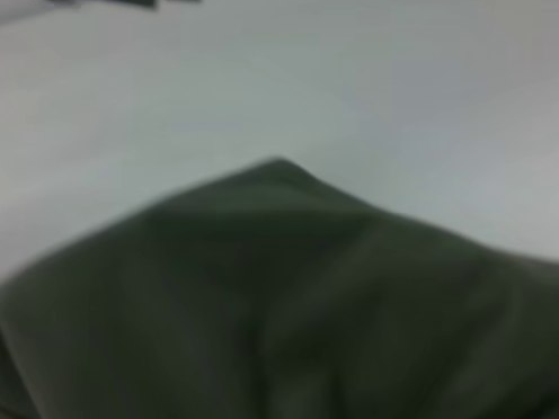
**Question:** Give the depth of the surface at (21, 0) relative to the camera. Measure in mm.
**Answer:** The surface at (21, 0) sits about 865 millimeters away.

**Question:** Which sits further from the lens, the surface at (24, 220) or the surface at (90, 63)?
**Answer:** Looks like the surface at (90, 63).

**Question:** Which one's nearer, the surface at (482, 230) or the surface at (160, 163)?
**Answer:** The surface at (482, 230) sits closer.

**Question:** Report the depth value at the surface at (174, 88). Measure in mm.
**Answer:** That's 631 millimeters.

